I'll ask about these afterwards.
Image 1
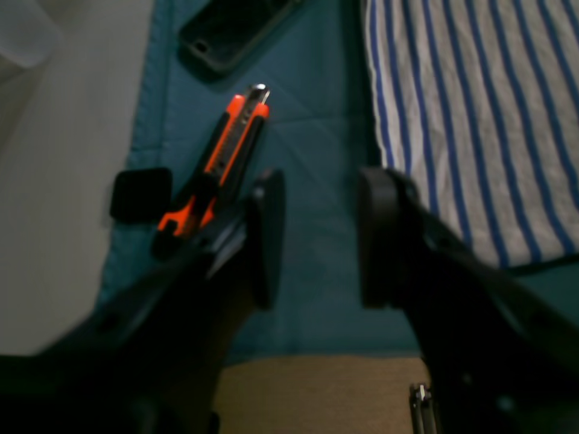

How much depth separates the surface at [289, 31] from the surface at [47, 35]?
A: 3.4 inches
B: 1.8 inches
A
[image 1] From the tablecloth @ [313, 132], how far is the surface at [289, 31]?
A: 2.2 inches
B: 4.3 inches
B
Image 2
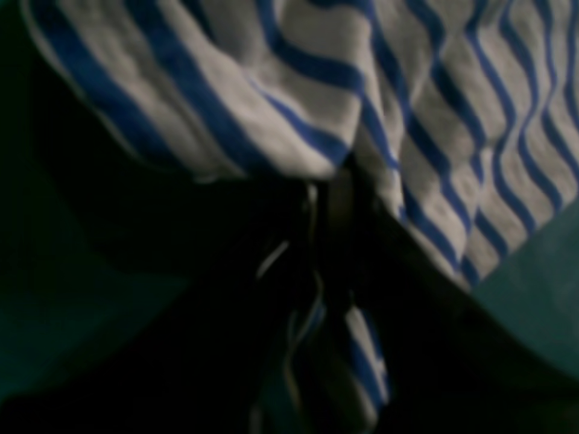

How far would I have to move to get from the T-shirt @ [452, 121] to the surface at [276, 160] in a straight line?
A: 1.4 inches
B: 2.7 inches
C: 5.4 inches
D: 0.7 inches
B
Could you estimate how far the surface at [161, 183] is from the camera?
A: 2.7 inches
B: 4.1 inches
B
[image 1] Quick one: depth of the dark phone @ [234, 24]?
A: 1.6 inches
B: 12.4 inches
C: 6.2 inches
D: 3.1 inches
B
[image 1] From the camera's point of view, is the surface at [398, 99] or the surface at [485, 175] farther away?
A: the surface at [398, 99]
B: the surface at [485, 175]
A
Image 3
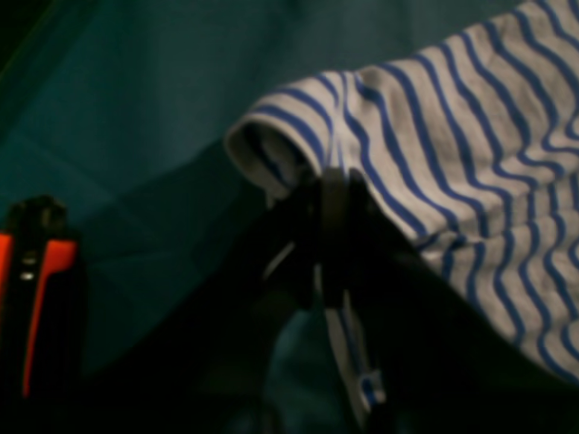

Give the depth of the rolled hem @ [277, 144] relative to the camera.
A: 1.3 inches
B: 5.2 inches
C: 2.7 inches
B
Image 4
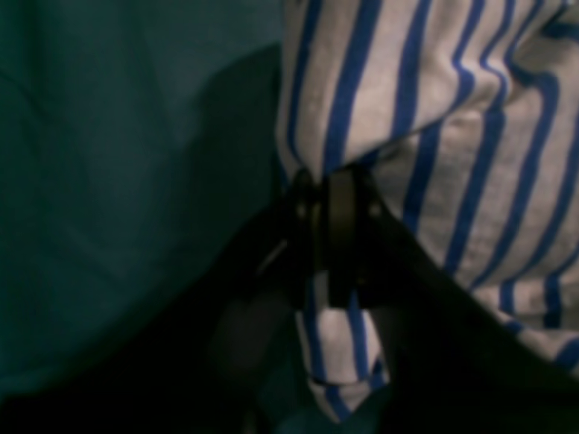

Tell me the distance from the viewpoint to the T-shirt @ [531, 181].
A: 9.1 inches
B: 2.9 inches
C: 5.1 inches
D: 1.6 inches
C
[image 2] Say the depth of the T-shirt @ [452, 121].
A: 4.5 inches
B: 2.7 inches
A
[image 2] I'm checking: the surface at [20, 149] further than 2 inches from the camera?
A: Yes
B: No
A
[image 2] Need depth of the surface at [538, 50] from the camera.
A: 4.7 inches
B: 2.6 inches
A
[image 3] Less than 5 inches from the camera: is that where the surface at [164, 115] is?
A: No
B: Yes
A
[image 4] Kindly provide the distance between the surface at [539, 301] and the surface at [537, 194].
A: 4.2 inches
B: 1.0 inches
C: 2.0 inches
C
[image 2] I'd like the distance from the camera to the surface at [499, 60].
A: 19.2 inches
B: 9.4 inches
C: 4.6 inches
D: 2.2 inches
C
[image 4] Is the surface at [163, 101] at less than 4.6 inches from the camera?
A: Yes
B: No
B
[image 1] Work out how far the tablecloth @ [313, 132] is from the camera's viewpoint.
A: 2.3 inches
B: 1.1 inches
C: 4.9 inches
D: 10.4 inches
D
